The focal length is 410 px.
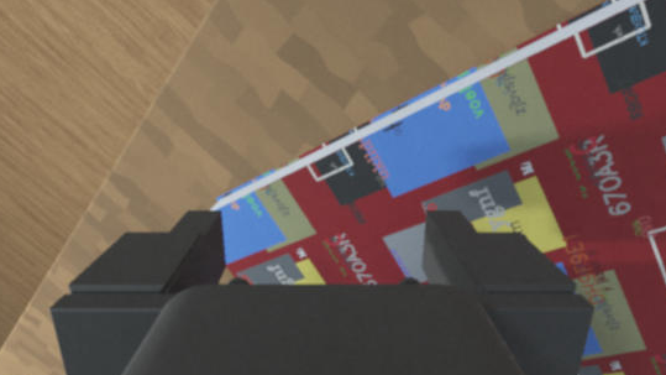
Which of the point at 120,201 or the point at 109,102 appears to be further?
the point at 109,102

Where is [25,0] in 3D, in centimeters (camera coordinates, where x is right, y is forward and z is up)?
(-64.8, 86.0, 39.3)

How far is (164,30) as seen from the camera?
81.4 centimetres

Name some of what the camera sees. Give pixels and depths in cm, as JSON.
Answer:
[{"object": "book", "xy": [549, 171], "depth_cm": 13.4}]

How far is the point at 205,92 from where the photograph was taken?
0.584ft

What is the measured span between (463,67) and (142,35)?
2.790ft

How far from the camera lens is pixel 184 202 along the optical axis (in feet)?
0.687

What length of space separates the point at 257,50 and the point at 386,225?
8.6 centimetres

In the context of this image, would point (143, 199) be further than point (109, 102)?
No

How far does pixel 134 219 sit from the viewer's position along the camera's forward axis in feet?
0.735

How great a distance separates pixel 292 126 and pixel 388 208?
0.055m

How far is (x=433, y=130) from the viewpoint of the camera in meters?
0.138

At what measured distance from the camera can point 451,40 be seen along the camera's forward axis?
5.72 inches

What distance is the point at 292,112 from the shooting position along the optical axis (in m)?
0.172

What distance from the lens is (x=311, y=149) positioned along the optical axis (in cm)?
17.8

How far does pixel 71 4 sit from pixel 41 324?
0.791 meters

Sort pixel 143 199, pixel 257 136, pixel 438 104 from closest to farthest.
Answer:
pixel 438 104 < pixel 257 136 < pixel 143 199

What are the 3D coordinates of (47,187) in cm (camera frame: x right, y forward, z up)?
(-77.0, 109.9, 0.0)
